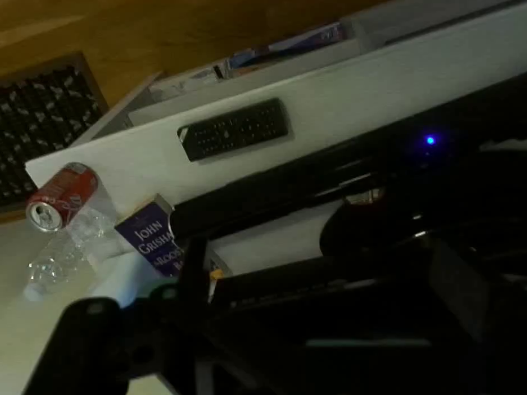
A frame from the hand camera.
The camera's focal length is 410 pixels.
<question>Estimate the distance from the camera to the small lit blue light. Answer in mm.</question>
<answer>Approximately 529 millimeters.</answer>
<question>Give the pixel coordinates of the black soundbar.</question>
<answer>x=276, y=192</answer>
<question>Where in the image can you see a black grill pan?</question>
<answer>I can't see the black grill pan here.</answer>
